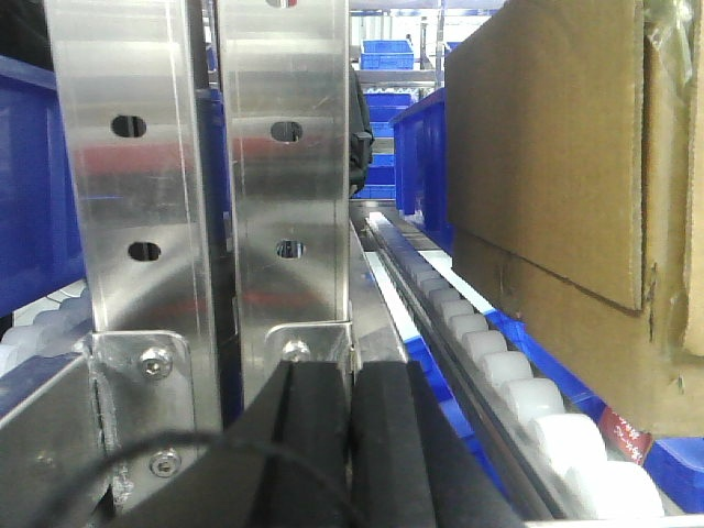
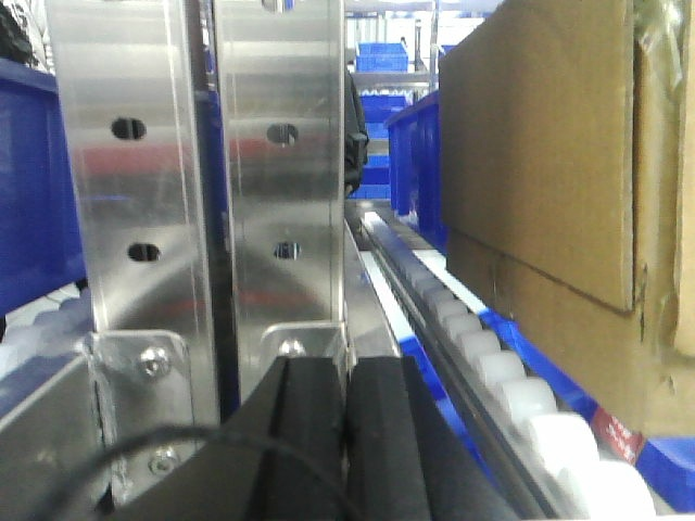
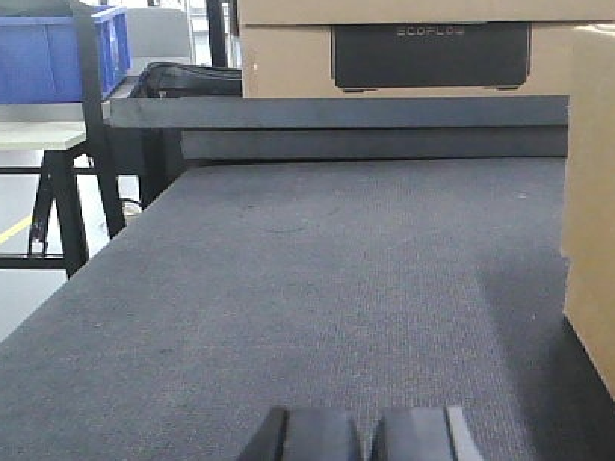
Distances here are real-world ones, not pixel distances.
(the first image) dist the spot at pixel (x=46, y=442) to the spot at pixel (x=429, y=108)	52.7 cm
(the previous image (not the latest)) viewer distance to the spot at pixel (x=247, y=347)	24.3 cm
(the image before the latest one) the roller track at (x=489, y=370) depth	33.9 cm
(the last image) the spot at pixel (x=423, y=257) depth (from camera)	65.4 cm
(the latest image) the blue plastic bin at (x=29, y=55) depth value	145.9 cm
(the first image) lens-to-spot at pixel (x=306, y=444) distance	8.8 cm
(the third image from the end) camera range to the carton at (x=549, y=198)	30.3 cm
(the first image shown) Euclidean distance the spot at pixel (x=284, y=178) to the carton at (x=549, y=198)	16.1 cm
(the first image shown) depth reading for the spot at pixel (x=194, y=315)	23.0 cm
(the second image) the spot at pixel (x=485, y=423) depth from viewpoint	30.4 cm
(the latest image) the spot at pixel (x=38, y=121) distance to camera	148.9 cm
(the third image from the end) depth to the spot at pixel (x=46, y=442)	20.8 cm
